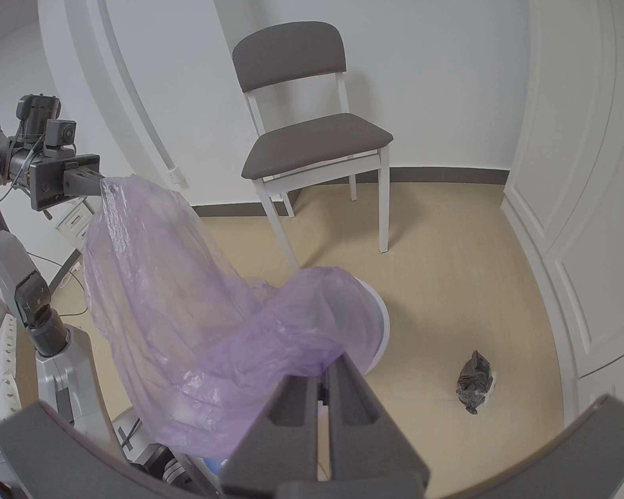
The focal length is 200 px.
[request] From the camera, how far is the surface at (371, 89)? No need to be exact.
[reply] Around 733 millimetres.
[request] Measure the straight-line distance from the surface at (148, 172) to the surface at (456, 407). No need to be exact.
[reply] Looks like 1713 millimetres.
[request] Camera distance of the surface at (148, 172)? No need to be exact.
[reply] Estimated at 993 millimetres.
[request] Range to the surface at (415, 67)? No need to be exact.
[reply] The depth is 606 millimetres.
[request] Which has the larger depth value, the surface at (251, 208) or the surface at (390, 249)?
[reply] The surface at (251, 208) is further.
